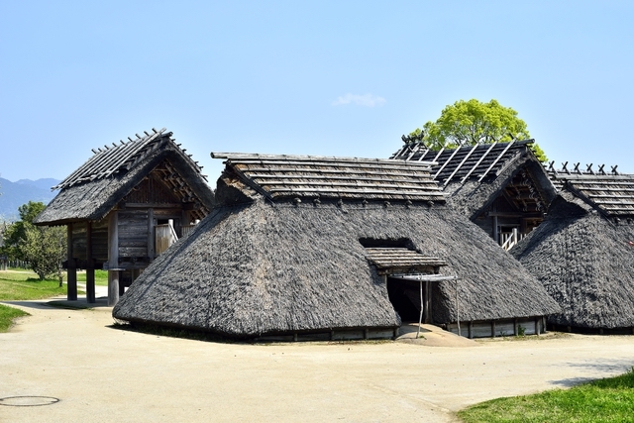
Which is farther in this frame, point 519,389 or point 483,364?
point 483,364

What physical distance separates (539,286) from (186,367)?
13.9m

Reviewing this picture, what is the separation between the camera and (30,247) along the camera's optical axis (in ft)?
159

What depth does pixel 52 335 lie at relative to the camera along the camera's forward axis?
71.3ft

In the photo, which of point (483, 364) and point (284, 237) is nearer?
point (483, 364)

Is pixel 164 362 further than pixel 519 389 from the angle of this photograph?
Yes

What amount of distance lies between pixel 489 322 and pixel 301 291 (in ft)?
21.1

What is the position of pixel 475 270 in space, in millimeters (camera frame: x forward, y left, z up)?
(25297, -4690, -1753)

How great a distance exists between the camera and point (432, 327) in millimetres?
23844

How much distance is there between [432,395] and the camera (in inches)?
539

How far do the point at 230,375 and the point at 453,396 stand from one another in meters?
4.14

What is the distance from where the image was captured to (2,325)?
2306 cm

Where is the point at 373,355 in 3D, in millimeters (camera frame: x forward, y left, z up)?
(19281, -1281, -3230)

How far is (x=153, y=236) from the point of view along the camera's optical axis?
109 ft

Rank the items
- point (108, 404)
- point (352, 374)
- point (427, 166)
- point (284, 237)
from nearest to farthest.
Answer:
point (108, 404), point (352, 374), point (284, 237), point (427, 166)

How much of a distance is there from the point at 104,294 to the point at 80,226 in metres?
6.67

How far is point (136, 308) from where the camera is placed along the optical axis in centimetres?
2391

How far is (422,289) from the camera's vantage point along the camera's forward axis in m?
24.7

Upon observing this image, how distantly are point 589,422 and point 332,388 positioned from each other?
4.40m

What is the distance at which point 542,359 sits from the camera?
61.7 ft

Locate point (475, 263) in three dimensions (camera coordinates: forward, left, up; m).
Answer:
(25.64, -4.72, -1.54)

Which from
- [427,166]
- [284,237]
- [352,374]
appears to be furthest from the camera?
[427,166]

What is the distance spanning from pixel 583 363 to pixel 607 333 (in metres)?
9.15
